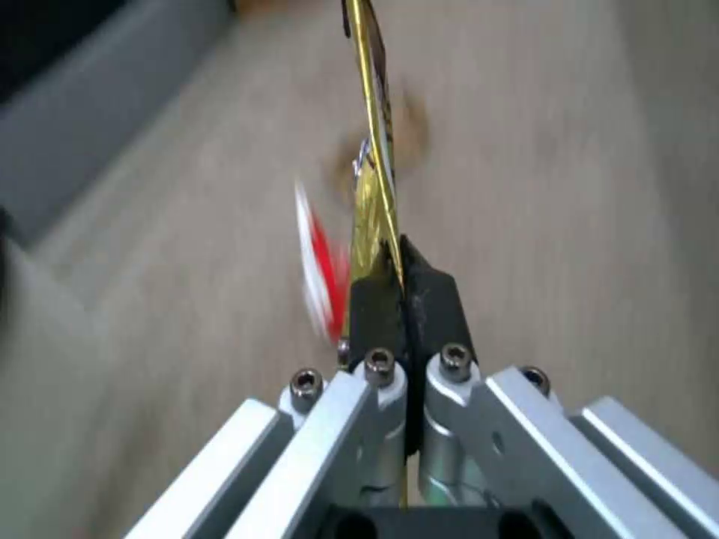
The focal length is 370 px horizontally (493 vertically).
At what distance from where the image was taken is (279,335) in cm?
38.5

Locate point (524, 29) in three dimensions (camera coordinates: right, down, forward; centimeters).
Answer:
(22.8, -25.1, 50.3)

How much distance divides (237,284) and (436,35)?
0.416m

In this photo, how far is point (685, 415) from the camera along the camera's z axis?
0.239 meters

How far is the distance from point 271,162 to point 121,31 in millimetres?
703

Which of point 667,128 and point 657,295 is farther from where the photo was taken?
point 667,128

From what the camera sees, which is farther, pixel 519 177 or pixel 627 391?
pixel 519 177

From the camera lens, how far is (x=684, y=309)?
269 millimetres

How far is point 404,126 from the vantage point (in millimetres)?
487

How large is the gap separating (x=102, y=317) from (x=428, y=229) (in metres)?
0.453

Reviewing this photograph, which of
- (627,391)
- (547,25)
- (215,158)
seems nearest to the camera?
(627,391)

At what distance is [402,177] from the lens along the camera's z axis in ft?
1.448

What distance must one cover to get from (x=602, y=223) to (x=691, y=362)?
10.9 centimetres

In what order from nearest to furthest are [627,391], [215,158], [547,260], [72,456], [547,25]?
[627,391] → [547,260] → [72,456] → [547,25] → [215,158]

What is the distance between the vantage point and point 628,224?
1.038 feet

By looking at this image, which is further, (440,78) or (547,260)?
(440,78)

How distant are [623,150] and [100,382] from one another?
60.9cm

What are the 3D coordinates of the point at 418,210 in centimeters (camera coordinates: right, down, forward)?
(6.4, -5.0, 40.5)

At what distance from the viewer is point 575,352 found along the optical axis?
280mm

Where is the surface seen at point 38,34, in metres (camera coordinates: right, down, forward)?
(-0.707, -0.389, 0.799)

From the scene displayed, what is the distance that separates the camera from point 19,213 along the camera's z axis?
0.774 metres

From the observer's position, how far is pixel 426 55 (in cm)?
55.5

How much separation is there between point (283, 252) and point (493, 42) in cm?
36.7
